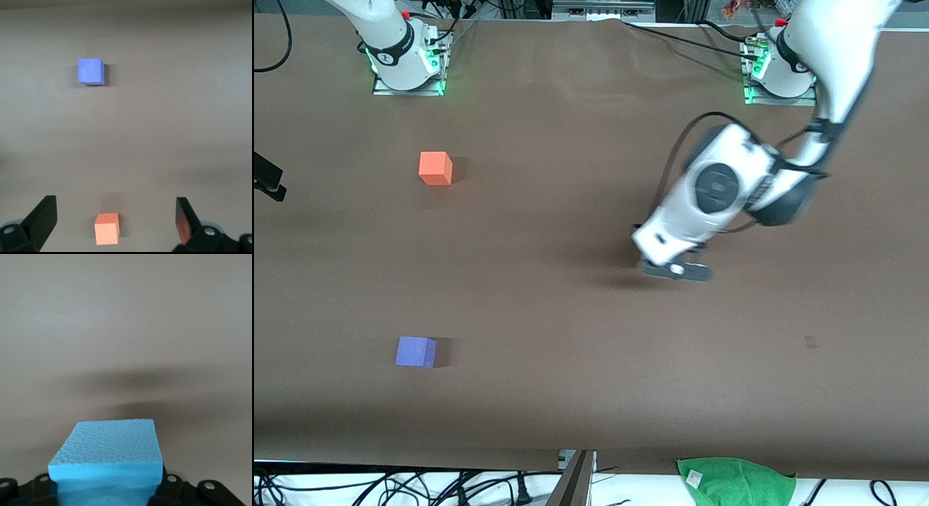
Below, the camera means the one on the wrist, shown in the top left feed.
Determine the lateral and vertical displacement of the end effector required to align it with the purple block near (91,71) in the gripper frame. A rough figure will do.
90 mm left / 159 mm up
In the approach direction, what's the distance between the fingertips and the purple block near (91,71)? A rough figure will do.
380 mm
